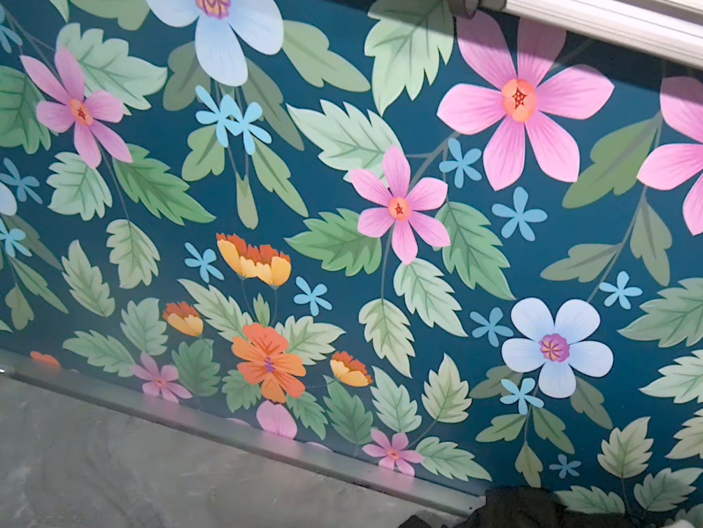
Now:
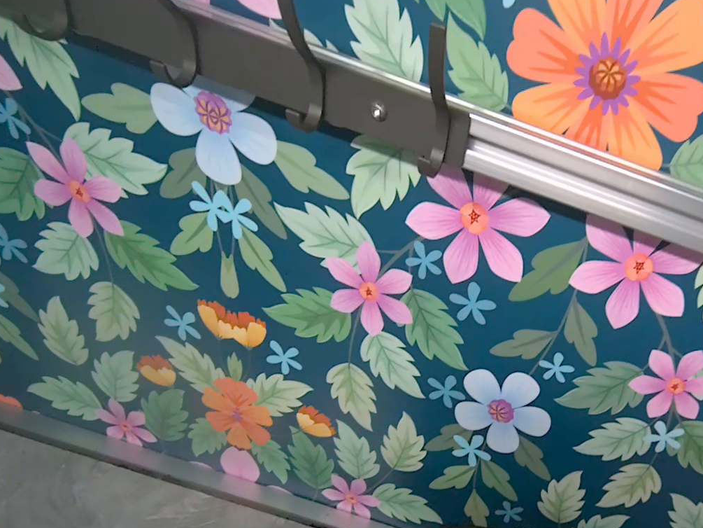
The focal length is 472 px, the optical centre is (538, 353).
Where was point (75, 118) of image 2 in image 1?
[65, 19]
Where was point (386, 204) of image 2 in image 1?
[413, 92]
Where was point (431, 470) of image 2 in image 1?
[478, 420]
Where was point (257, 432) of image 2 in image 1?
[291, 383]
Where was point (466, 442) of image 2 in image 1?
[515, 387]
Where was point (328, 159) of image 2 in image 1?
[343, 38]
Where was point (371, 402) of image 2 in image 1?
[408, 344]
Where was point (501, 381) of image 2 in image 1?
[555, 311]
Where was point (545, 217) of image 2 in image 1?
[608, 89]
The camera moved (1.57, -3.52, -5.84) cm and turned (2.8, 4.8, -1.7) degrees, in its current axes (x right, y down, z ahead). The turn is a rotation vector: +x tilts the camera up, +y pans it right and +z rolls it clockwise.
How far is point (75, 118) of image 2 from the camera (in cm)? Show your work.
In image 1: (65, 19)
Lens distortion: small, but non-square pixels can throw off triangulation
Depth by eye: about 34.2 cm
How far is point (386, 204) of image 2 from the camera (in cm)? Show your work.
In image 1: (413, 92)
Lens distortion: small, but non-square pixels can throw off triangulation
Depth by eye: about 34.5 cm
